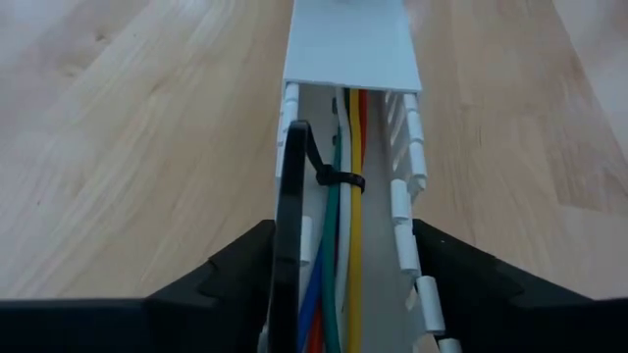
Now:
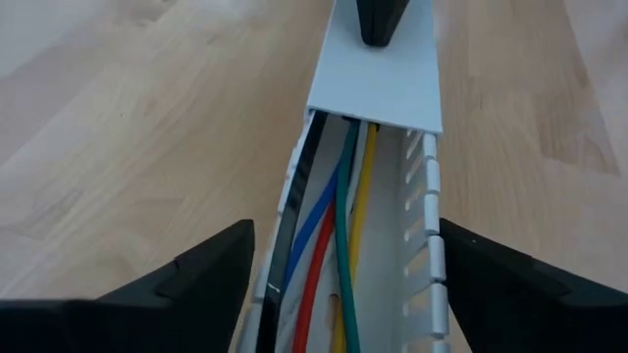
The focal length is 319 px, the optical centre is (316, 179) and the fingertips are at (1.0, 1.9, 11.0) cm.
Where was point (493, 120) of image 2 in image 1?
[496, 159]
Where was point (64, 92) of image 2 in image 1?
out of view
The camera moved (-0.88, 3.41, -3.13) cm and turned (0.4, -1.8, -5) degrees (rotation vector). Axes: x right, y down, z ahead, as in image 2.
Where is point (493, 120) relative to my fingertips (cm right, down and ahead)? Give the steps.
Same point in image 1: (496, 159)
Lens distortion: small
Without the rotation = (496, 159) rotated by (-0.4, 1.8, 5) degrees = (510, 177)
Parallax in y = 177 − 120 = 57 px
Pixels from centre = 177 − 179 = -2 px
Depth = (focal length × move down − pixels from centre × move ahead) ÷ parallax = (319 × 3.41 − (-2) × (-3.13)) ÷ 57 = (1087.79 − 6.26) ÷ 57 = 1081.53 ÷ 57 = 19.0 cm
Right of the camera ≈ 10.7 cm
Down from the camera ≈ -3.6 cm
From the fingertips = (right, down, depth) − fingertips = (10.7, -3.6, 19.0) − (1.0, 1.9, 11.0) = (9.7, -5.5, 8.0) cm
Between the fingers? no
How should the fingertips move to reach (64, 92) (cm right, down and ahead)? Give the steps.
Same point in image 1: out of view, so can't triangulate
Depth ≈ 16.9 cm
Right of the camera ≈ -13.5 cm
Down from the camera ≈ -4.7 cm
From the fingertips = (right, down, depth) − fingertips = (-13.5, -4.7, 16.9) − (1.0, 1.9, 11.0) = (-14.5, -6.6, 5.9) cm
Between the fingers? no
